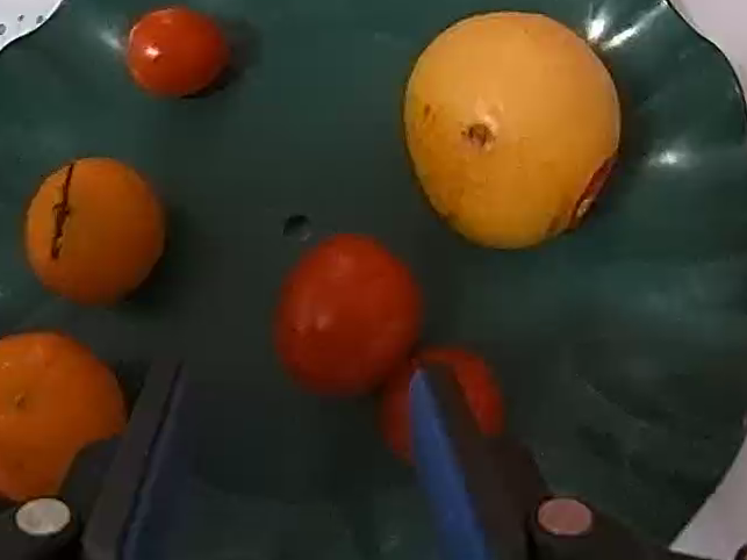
To push the orange at (x=94, y=217) toward the yellow fruit at (x=514, y=107), which side of the orange at (x=94, y=217) does my hand go on, right or left, from the camera's view? Return JSON.
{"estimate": "left"}
Which half, bottom or top, does the yellow fruit at (x=514, y=107) occupy after the frame is given a three-quarter turn clockwise? Return JSON.
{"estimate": "top"}
Reading the picture downward from its upper edge, which comes last, the yellow fruit at (x=514, y=107) or the orange at (x=94, y=217)? Return JSON.
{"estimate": "the orange"}
Looking at this photo directly, which side of the picture is the orange at (x=94, y=217) on, right or left? Return JSON.
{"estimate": "left"}
